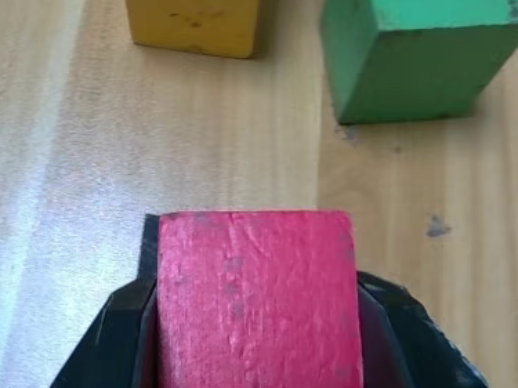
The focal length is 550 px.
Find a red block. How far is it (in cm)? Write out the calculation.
Position in the image: (259, 293)
Edge pixels: (159, 311), (357, 311)
Apparent size = 357 - 159 = 198 px
Actual size ≈ 4.1 cm
Distance = focal length · actual size / apparent size = 550 · 4.1 / 198 = 11.4 cm
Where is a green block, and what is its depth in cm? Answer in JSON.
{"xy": [424, 17], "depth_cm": 13.5}
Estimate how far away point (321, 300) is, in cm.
11.2
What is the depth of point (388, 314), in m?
0.102
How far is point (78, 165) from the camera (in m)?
0.161
